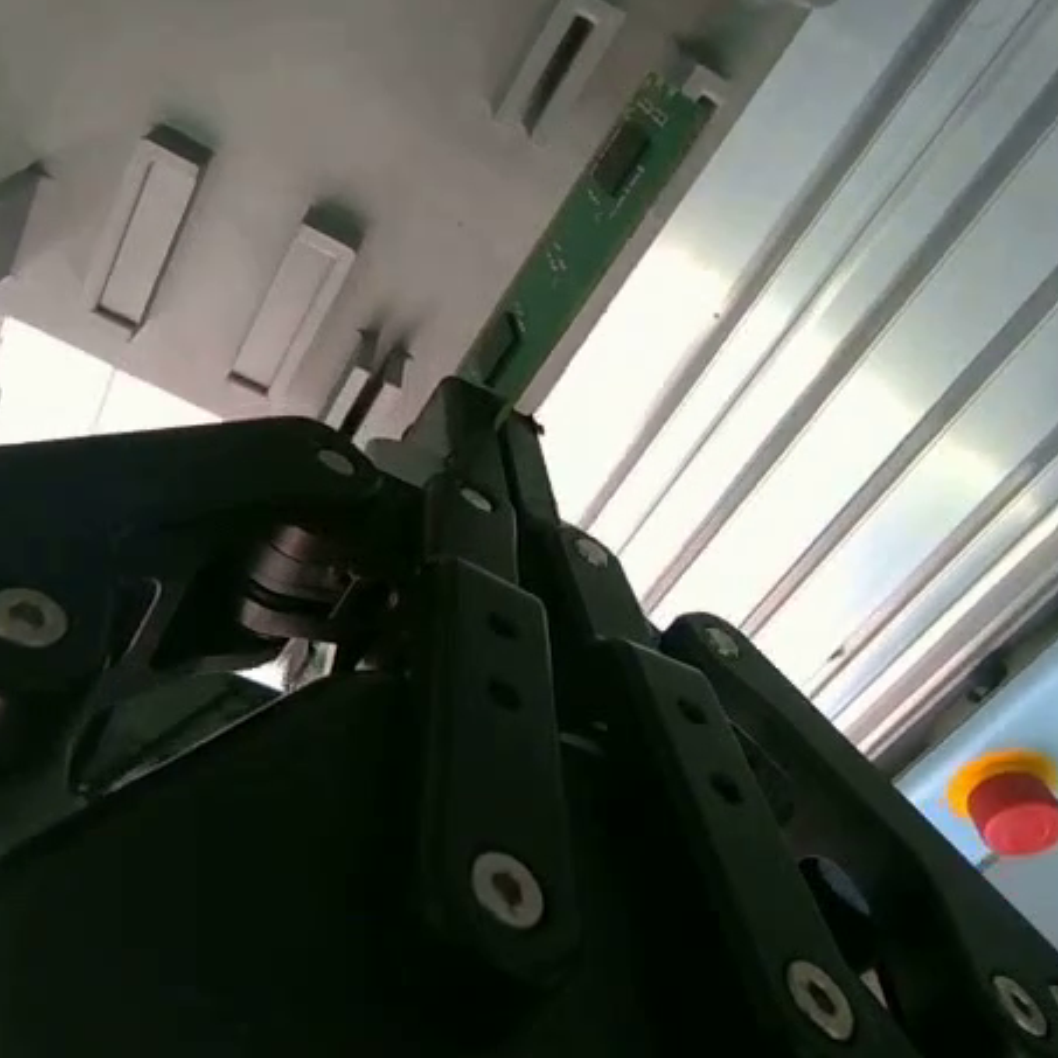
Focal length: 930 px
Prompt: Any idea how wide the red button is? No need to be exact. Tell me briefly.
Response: 1 inch or so.

